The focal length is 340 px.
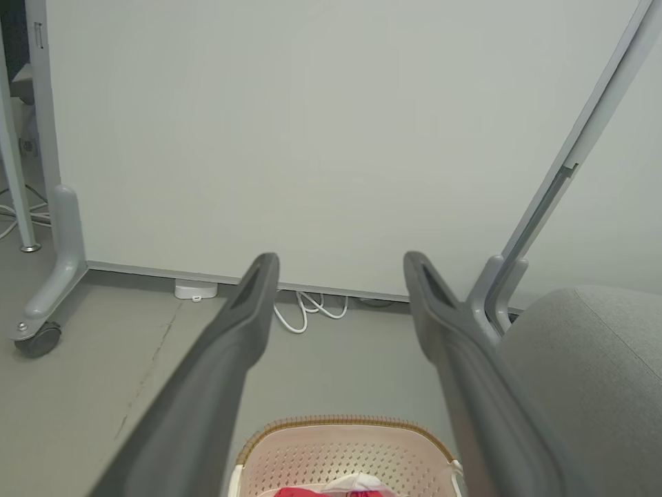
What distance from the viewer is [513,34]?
0.549 metres

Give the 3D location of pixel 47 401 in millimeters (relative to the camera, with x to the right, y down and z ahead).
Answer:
(-449, 243, 545)

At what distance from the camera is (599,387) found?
17.42 inches

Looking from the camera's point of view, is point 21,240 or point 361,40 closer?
point 361,40

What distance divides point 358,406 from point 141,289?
1.793 feet

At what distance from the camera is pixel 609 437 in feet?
1.352

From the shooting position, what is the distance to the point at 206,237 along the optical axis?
71.3cm

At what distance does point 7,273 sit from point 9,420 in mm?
382

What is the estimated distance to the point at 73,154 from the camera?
1.965ft

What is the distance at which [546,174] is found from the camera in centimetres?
70.9

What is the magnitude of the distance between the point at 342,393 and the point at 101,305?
1.759 ft

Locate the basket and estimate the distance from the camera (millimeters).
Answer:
(338, 449), 475 millimeters

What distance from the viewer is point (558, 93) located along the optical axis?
61.1 cm

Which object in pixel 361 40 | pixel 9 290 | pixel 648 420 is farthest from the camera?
pixel 9 290

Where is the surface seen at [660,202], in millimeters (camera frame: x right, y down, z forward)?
(829, -114, 761)

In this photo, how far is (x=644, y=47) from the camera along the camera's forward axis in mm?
569

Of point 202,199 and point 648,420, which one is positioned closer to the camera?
point 648,420

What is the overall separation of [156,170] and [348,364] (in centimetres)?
54.7
